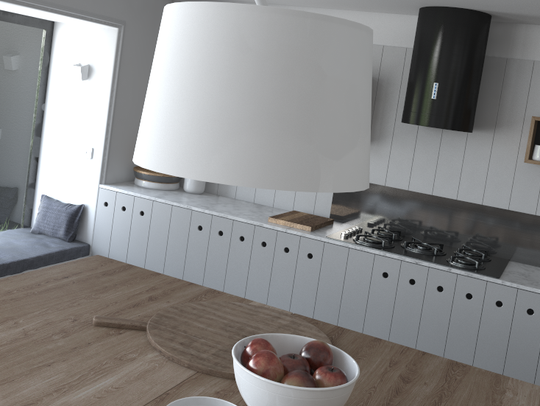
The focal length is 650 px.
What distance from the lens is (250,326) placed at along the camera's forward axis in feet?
7.24

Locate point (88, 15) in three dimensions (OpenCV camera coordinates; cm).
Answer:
(-115, -118, 402)

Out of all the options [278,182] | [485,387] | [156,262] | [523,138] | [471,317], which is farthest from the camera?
[156,262]

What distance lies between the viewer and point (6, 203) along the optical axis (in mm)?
4578

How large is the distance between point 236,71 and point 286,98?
90 millimetres

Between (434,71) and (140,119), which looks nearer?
(434,71)

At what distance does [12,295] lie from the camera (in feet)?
7.32

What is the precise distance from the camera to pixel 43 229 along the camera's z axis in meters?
4.58

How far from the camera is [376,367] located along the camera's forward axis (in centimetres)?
208

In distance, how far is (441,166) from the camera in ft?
13.3

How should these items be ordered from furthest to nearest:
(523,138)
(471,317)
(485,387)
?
(523,138)
(471,317)
(485,387)

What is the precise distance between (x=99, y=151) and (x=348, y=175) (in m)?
3.64

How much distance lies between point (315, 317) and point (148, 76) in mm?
2150

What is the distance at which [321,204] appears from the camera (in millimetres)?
4416

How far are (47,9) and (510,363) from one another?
10.6 feet

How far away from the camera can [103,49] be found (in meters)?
4.40

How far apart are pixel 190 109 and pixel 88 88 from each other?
3.67 m

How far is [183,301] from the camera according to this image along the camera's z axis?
242 centimetres

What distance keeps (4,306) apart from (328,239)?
2.07 m

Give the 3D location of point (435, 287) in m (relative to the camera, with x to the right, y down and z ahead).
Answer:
(0.89, 0.45, 3.57)

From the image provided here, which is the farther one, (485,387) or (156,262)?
(156,262)

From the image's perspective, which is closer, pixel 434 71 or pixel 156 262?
pixel 434 71

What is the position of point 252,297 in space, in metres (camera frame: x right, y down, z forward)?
(-0.10, 0.57, 4.06)
